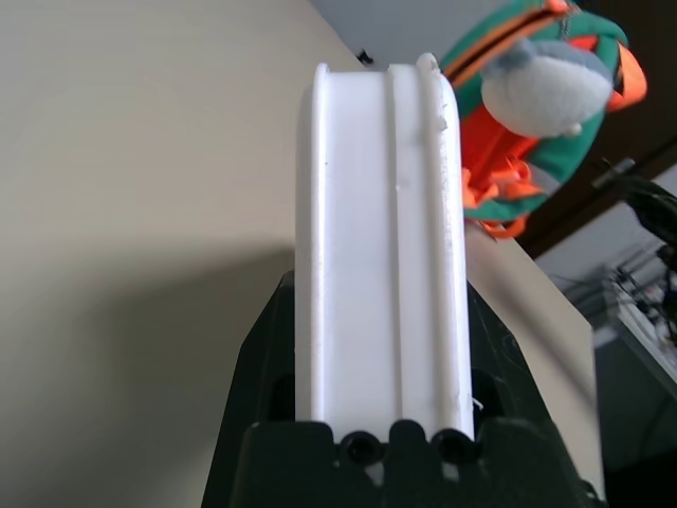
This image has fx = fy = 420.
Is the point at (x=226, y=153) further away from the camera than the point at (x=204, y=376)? yes
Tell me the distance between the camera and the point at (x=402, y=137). approx. 8.1 cm
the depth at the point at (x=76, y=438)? approx. 12.1 cm
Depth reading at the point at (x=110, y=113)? approx. 21.9 cm
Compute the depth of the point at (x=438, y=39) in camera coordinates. approx. 222.5 cm
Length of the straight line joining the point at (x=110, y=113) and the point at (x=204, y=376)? approx. 15.1 cm
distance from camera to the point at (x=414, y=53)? approx. 229.6 cm
